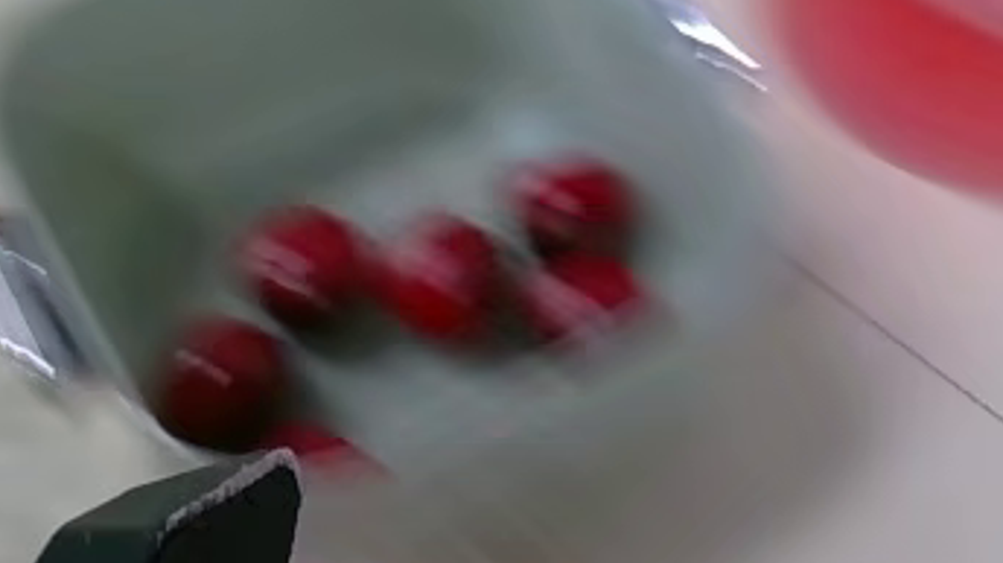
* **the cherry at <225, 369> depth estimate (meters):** 0.259
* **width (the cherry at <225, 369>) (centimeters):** 2.5
